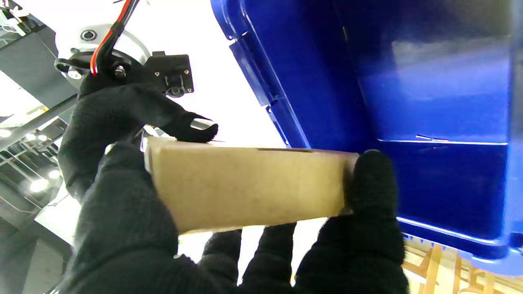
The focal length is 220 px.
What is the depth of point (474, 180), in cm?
23.4
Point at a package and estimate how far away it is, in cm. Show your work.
Pixel: (229, 187)
Edge pixels: (246, 225), (252, 148)
Apparent span = sqrt((252 - 246)^2 + (225 - 148)^2) = 77 px
Actual span ≈ 3.3 cm
Depth = focal length * actual span / apparent span = 220 * 3.3 / 77 = 9.4 cm
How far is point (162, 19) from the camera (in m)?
0.522
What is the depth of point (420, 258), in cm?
55.6
